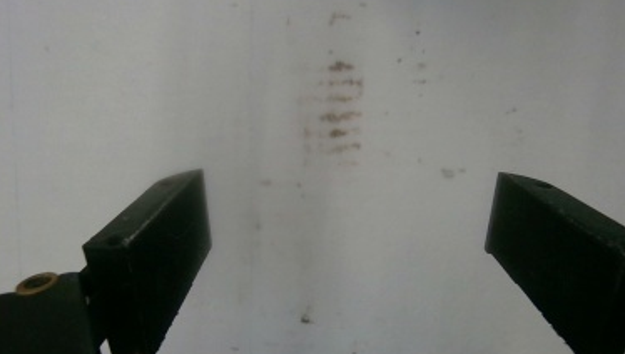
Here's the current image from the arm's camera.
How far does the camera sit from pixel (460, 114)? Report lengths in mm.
244
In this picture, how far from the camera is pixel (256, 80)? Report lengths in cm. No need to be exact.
25
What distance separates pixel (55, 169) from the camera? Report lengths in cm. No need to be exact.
26
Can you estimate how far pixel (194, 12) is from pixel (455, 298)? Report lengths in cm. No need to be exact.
27
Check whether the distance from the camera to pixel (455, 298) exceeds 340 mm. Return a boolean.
false
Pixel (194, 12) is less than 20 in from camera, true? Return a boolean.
true
